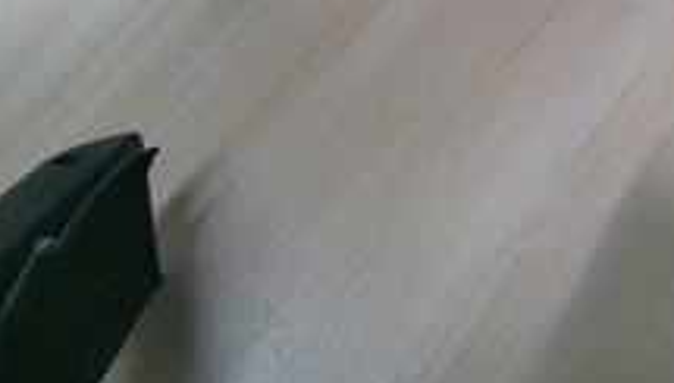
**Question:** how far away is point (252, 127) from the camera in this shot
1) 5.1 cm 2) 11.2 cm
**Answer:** 2

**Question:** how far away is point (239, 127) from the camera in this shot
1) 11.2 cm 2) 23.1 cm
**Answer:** 1

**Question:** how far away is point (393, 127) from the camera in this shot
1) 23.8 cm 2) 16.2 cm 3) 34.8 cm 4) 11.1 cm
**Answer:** 4

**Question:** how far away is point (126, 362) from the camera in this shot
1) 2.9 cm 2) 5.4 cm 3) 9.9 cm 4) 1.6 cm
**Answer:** 3

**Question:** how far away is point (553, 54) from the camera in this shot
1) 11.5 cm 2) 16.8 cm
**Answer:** 1

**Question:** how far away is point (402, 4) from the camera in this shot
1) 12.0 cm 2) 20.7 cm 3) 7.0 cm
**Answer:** 1

